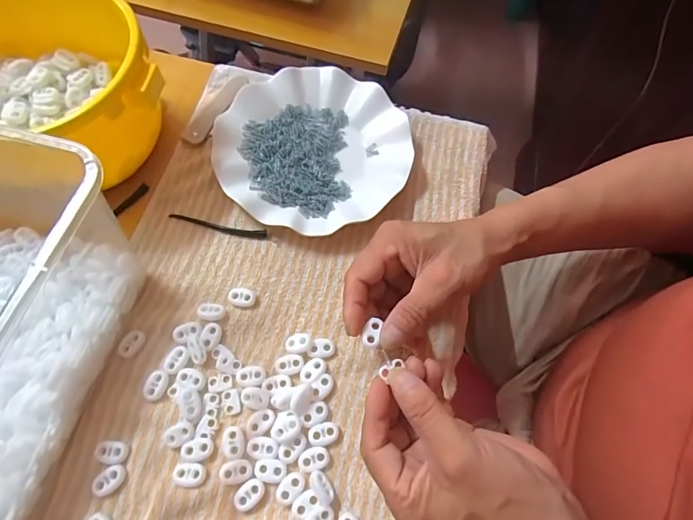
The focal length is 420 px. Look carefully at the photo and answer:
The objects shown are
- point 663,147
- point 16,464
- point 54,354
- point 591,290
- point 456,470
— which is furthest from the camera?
point 591,290

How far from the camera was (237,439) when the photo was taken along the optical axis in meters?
0.308

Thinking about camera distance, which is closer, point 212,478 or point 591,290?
point 212,478

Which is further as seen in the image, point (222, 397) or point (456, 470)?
point (222, 397)

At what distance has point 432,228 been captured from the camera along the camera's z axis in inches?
12.33

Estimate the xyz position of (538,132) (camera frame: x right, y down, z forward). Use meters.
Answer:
(0.366, -0.242, 0.802)

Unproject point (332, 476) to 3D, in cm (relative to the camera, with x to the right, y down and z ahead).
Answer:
(-1.0, 15.6, 30.5)

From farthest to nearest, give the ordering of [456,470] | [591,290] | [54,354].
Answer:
[591,290] → [54,354] → [456,470]

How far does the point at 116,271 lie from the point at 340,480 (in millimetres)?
224

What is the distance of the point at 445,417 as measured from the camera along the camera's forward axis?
24.5 cm

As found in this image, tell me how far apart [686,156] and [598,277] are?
0.443 feet

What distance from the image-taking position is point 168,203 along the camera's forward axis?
0.390 meters

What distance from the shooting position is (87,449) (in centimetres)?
30.7

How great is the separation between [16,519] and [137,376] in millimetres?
105

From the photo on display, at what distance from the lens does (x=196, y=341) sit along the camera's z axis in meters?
0.332

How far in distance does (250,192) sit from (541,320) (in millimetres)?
321

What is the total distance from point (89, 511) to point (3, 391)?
0.330ft

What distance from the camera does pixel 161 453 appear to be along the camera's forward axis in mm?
306

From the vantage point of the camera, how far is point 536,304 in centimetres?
44.3

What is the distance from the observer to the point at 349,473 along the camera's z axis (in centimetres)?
30.7

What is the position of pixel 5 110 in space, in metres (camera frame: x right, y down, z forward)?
(-0.306, -0.134, 0.380)

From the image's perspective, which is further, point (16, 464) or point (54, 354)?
point (54, 354)

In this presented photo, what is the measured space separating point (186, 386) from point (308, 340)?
9.8 cm
